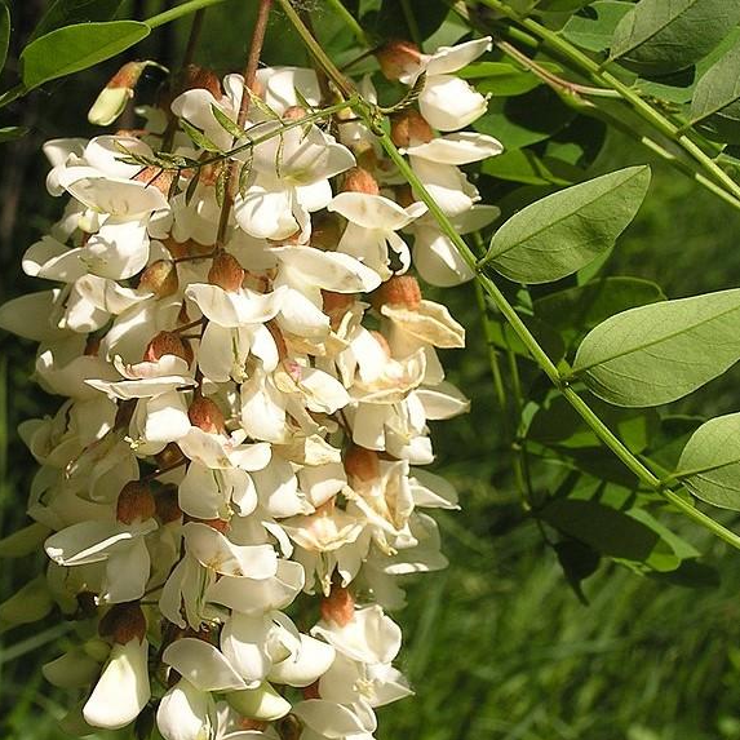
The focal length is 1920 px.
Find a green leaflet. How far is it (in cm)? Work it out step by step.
Pixel: (567, 227)
Endpoints: (495, 269), (648, 180)
Span in pixels = sqrt((648 - 495)^2 + (269 - 180)^2) = 177 px
Real span ≈ 3.3 cm
Distance = focal length * real span / span in pixels = 1920 * 3.3 / 177 = 35.8 cm
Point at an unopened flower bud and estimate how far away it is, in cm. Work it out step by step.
Pixel: (115, 94)
Endpoints: (94, 123), (140, 62)
Span in pixels = sqrt((140 - 94)^2 + (123 - 62)^2) = 76 px
Real span ≈ 1.5 cm
Distance = focal length * real span / span in pixels = 1920 * 1.5 / 76 = 37.9 cm
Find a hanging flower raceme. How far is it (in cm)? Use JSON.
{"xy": [248, 421], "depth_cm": 35.2}
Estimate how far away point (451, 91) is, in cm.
37.8
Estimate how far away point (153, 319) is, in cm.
36.2
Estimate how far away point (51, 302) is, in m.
0.390
